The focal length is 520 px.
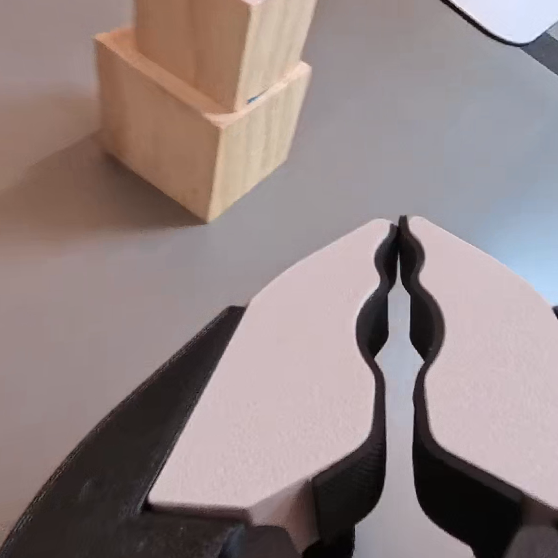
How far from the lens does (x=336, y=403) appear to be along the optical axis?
0.078 meters

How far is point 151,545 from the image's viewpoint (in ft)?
0.217

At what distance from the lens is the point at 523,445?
0.216 feet

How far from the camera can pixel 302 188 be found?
0.762 ft

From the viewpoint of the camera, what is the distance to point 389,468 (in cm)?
17.6

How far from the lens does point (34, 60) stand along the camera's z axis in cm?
24.0

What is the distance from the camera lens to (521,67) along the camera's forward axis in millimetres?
325

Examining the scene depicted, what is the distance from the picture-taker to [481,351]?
81 mm

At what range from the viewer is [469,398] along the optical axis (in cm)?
7.4
